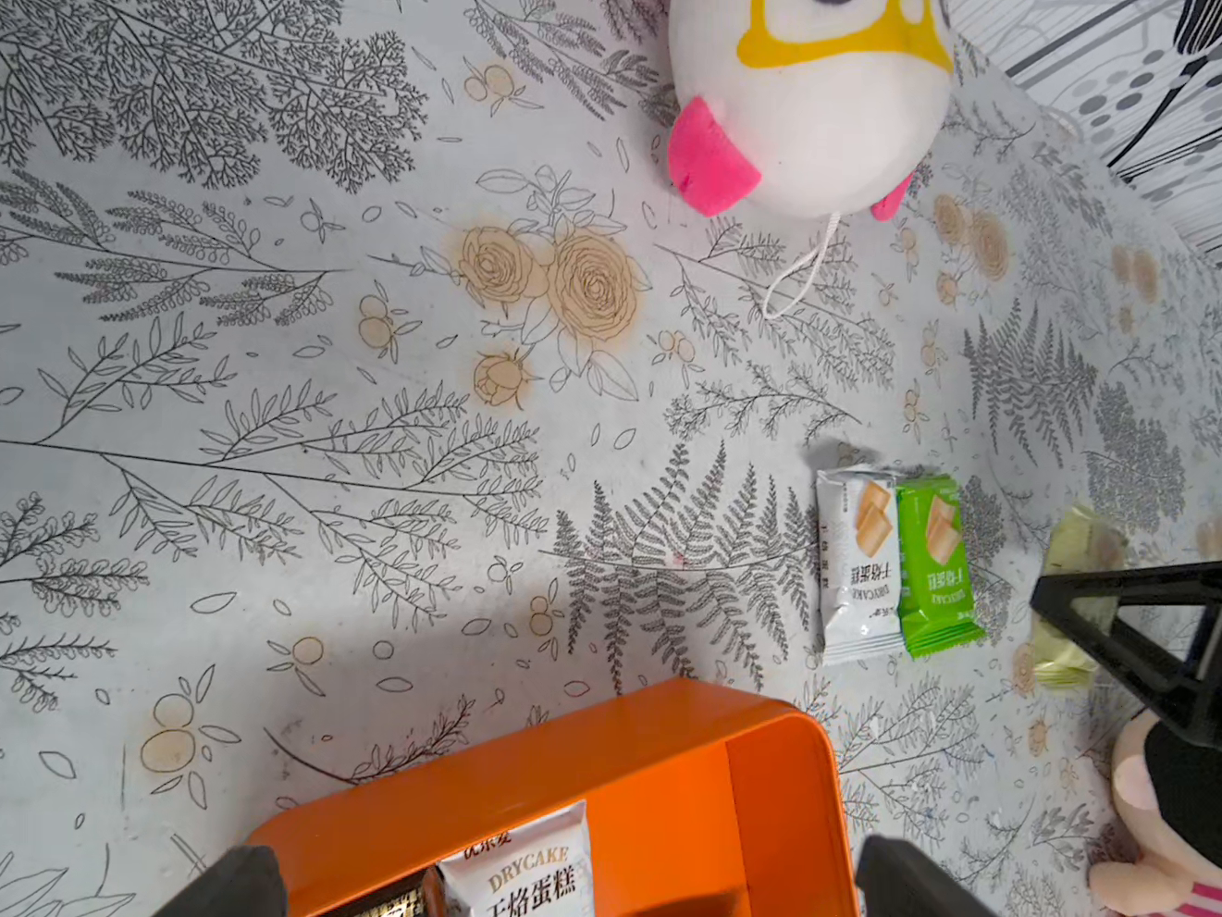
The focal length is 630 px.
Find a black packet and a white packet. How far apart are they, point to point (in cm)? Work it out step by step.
Black packet: pixel (401, 910), depth ≈ 16.6 cm
White packet: pixel (857, 494), depth ≈ 28.3 cm
Gap in the image plane ≈ 20.7 cm
Depth gap = 28.3 - 16.6 = 11.7 cm
Total distance = √(gap in the image plane² + depth gap²) = √(20.7² + 11.7²) = 23.8 cm
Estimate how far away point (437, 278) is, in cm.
21.6
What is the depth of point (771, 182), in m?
0.243
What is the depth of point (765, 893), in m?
0.245
